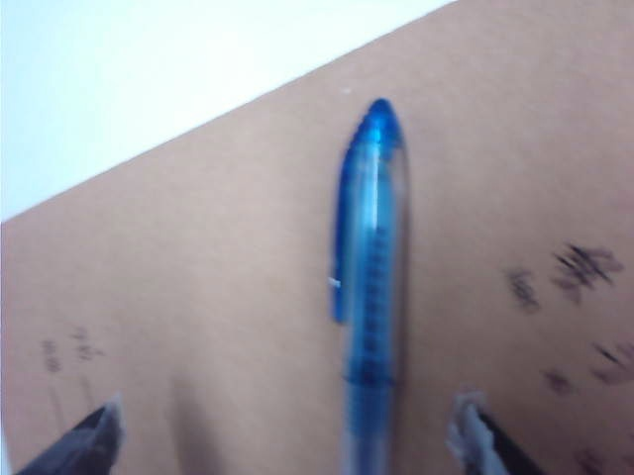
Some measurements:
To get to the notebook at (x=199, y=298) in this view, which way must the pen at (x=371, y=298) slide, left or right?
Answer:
Left.
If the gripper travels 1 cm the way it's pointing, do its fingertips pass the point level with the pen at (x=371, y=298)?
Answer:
No.
